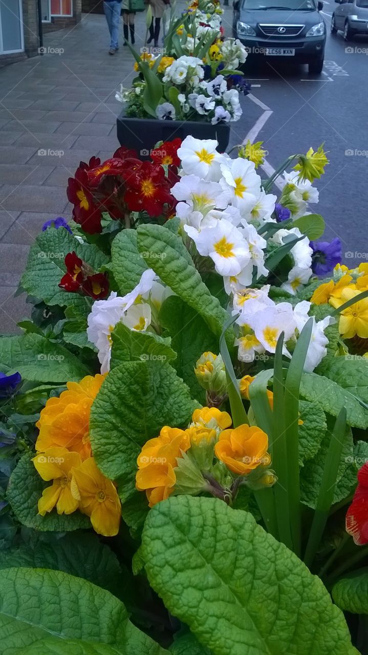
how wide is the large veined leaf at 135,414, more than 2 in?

Yep.

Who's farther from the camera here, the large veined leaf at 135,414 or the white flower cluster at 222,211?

The white flower cluster.

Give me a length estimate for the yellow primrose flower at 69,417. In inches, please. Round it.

3 in.

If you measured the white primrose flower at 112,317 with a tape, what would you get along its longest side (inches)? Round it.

3 in.

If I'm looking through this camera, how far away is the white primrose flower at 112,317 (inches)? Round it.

30 in.

